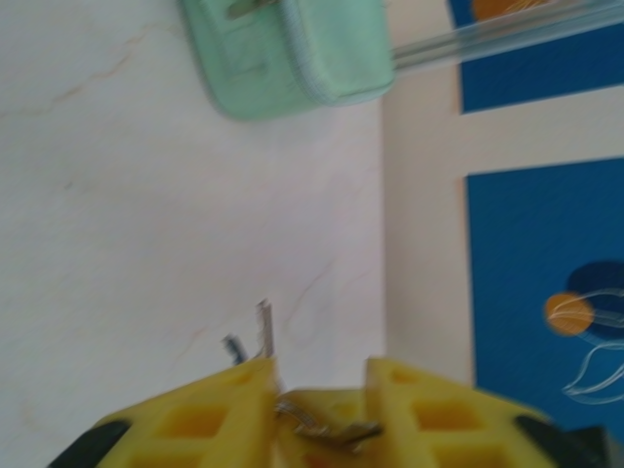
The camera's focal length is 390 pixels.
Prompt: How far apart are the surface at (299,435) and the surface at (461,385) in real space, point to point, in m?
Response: 0.041 m

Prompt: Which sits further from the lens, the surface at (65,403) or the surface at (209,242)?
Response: the surface at (209,242)

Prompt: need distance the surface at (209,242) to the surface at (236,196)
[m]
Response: 0.050 m

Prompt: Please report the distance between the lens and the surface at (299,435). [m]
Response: 0.092 m

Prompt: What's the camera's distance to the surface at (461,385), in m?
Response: 0.075 m

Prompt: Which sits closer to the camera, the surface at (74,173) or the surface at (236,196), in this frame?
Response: the surface at (74,173)

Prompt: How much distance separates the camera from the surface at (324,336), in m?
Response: 0.443 m

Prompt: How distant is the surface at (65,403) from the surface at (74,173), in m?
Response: 0.116 m

